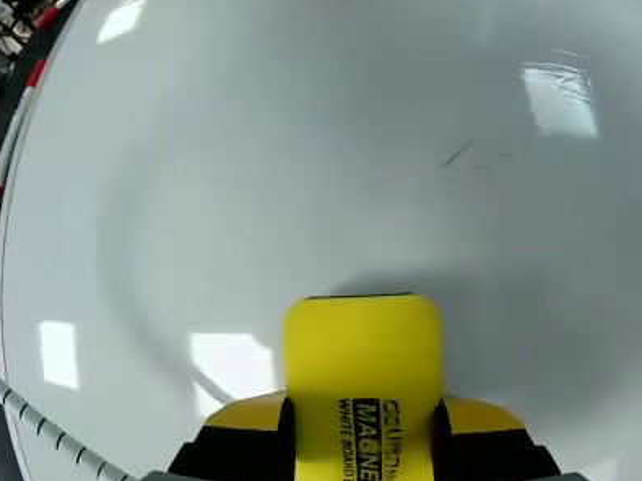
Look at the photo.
Seen from the camera, the eraser @ (361,389) lies at a depth of 9.0 cm.
In this image, the depth of pixel (503,348) is roughly 12.7 cm.
Pixel (568,262) is at a depth of 12.9 cm.
Pixel (468,181) and pixel (194,173) differ in depth, and the closer of them is pixel (468,181).
